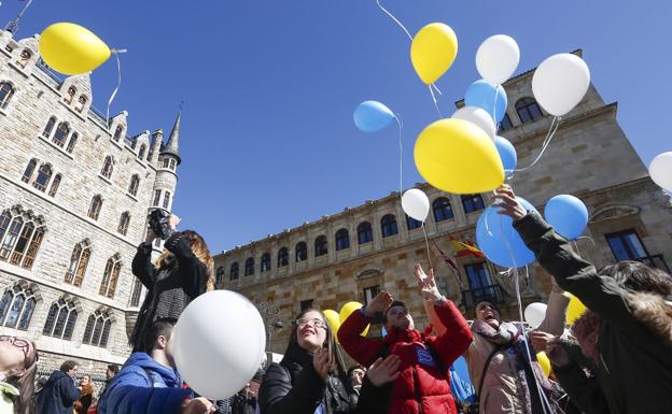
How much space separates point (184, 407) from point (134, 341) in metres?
1.50

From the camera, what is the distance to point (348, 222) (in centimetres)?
1744

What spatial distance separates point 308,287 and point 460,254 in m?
8.02

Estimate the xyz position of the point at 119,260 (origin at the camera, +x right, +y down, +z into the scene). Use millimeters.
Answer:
(-12203, 3028, 17562)

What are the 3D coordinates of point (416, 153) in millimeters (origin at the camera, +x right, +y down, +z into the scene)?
(669, -449, 2604)

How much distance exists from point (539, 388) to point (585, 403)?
619mm

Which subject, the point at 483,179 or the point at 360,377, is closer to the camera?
the point at 483,179

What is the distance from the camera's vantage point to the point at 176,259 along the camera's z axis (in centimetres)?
273

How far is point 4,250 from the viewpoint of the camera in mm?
12789

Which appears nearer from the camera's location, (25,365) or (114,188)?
(25,365)

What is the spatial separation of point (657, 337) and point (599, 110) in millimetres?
14952

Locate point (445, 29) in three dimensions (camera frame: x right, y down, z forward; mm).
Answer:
(1306, -2124, 3732)

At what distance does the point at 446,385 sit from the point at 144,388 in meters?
2.03

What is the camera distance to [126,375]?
5.65 ft

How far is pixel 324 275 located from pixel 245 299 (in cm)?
1530

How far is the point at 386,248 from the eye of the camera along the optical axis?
15.3 metres

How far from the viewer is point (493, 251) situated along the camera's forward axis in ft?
12.2

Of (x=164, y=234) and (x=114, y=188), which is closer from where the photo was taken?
(x=164, y=234)

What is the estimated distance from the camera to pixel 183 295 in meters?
2.58

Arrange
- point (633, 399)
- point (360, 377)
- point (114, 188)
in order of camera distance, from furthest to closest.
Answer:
1. point (114, 188)
2. point (360, 377)
3. point (633, 399)

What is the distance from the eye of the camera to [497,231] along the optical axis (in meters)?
3.57

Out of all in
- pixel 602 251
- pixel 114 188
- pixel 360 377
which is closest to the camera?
pixel 360 377

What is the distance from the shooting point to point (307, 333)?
196cm
